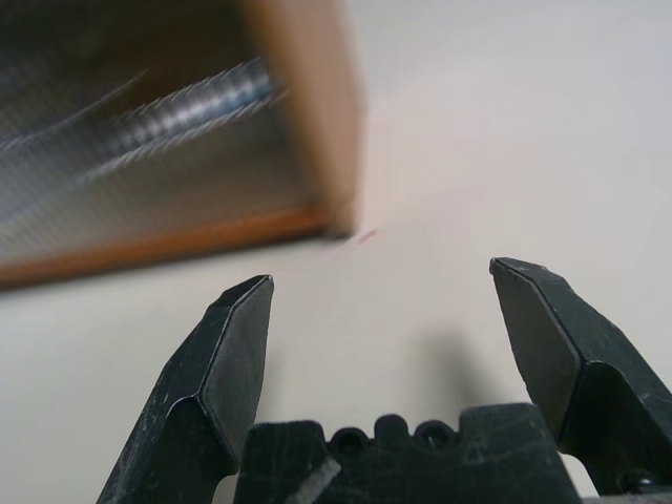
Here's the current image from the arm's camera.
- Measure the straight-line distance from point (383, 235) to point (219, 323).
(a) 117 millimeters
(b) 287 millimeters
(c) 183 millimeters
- (a) 117 millimeters
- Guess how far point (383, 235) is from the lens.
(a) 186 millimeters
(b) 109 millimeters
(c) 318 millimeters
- (a) 186 millimeters
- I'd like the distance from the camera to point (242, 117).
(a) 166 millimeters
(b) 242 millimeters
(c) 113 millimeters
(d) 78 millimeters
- (a) 166 millimeters
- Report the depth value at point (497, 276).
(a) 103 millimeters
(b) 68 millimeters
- (a) 103 millimeters
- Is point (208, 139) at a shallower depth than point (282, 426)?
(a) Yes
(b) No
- (b) No
